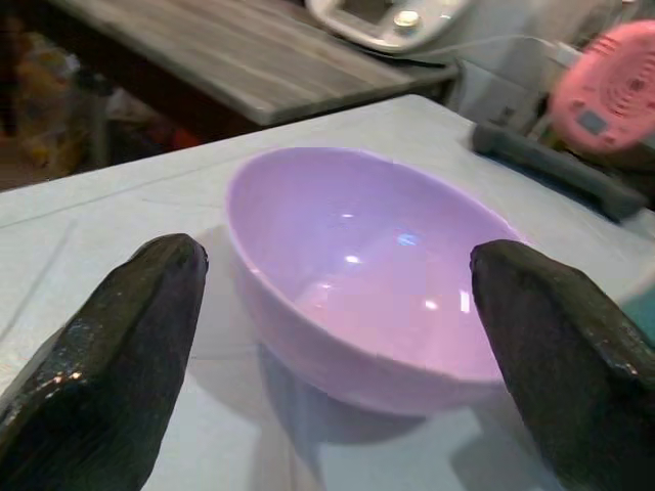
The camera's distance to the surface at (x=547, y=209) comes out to 43 cm.
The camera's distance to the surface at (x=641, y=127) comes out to 49 cm.
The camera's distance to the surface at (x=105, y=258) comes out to 20 cm.
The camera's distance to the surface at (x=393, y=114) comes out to 52 cm.
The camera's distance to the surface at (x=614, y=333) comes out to 6 cm.
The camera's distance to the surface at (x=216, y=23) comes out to 59 cm.
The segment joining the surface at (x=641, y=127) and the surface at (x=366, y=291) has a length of 46 cm.
